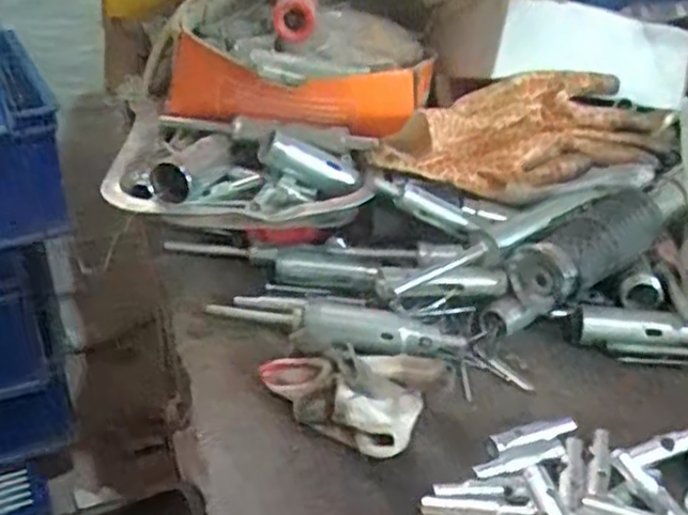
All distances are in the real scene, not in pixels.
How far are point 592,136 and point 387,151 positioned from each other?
0.146m

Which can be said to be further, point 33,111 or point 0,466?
point 0,466

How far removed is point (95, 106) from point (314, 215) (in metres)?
0.633

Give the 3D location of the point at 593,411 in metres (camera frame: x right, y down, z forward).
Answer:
(0.143, 0.089, 0.444)

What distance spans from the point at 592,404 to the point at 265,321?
19.8cm

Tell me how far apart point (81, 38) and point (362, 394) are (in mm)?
753

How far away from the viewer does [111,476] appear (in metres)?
1.109

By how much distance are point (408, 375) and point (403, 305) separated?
68 mm

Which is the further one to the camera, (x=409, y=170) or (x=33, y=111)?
(x=33, y=111)

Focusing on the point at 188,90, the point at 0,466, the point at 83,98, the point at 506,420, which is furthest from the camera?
the point at 83,98

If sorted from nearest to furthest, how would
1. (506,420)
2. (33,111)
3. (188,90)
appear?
(506,420) → (188,90) → (33,111)

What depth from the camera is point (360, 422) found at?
0.382m

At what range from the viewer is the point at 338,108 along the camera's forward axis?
541mm

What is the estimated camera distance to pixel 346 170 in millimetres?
521

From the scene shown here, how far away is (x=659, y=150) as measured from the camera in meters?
0.559

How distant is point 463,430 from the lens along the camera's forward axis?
41.7 cm

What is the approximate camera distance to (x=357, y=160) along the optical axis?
1.749ft

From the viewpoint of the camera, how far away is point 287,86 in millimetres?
516

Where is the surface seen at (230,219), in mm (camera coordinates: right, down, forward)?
(-75, -25, 508)

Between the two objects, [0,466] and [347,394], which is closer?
[347,394]

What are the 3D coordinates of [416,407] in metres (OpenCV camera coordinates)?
(0.039, 0.081, 0.418)

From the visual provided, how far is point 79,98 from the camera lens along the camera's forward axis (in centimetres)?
103.3

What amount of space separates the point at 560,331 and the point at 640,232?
8.3 centimetres
